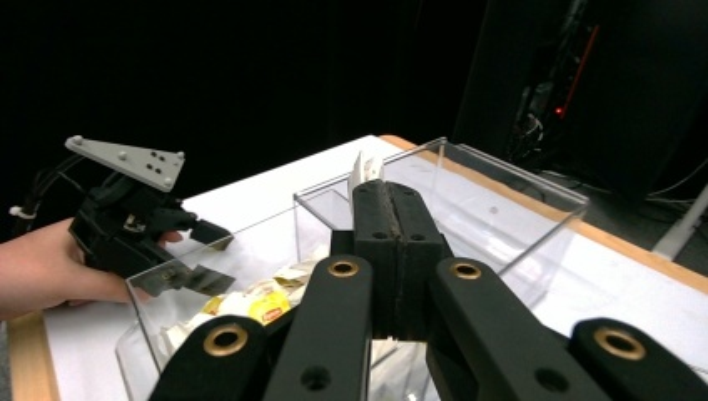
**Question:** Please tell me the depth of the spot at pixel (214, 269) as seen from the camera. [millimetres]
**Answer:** The spot at pixel (214, 269) sits about 275mm away.

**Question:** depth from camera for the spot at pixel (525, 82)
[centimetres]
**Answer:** 140.0cm.

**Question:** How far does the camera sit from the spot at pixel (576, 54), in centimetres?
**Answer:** 171.0cm, roughly.

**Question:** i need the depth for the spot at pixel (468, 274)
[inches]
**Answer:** The spot at pixel (468, 274) sits about 2.9in away.

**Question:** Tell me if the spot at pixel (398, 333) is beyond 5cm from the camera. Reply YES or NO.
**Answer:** YES

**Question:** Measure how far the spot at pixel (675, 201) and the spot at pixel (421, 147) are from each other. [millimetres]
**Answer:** Just about 1822mm.

